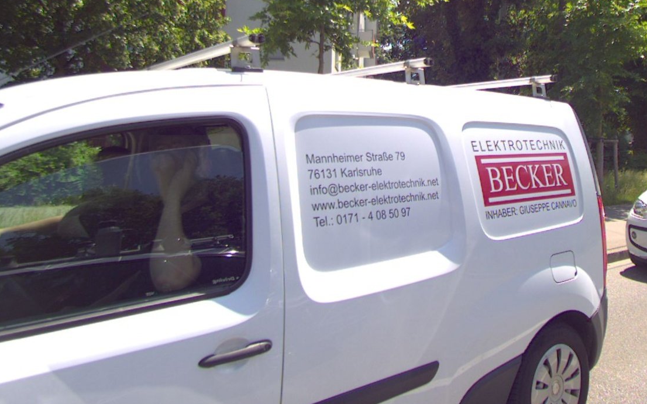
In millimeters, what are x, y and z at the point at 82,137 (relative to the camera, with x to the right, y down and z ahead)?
(-679, -183, 1719)

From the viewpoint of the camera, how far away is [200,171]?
2.07 meters

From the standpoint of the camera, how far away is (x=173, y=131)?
6.03 feet

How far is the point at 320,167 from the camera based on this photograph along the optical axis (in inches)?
81.8

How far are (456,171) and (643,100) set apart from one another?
84.4ft

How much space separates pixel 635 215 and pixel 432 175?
5.24m

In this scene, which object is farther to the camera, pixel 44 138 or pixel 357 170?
pixel 357 170

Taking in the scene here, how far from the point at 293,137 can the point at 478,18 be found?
14.6 metres

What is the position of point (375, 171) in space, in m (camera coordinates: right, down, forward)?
(0.20, -0.12, 2.24)

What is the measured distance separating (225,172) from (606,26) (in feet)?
39.1

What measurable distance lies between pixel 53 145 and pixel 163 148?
0.96 ft

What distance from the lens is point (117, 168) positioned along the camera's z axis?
174 centimetres

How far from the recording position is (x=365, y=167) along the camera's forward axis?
220 cm

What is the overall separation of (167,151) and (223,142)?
0.19 m

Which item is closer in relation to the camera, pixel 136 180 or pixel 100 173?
pixel 100 173

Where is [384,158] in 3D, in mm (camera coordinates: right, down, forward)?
(247, -167, 2301)

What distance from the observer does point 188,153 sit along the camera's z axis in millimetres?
2086

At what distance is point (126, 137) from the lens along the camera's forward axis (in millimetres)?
1800

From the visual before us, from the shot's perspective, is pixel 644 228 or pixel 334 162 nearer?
pixel 334 162

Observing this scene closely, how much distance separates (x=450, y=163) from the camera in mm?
2489

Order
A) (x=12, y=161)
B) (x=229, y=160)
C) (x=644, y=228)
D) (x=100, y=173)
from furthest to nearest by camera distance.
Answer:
1. (x=644, y=228)
2. (x=229, y=160)
3. (x=100, y=173)
4. (x=12, y=161)

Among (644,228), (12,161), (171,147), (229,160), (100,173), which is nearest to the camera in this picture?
(12,161)

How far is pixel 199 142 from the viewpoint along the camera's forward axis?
187 centimetres
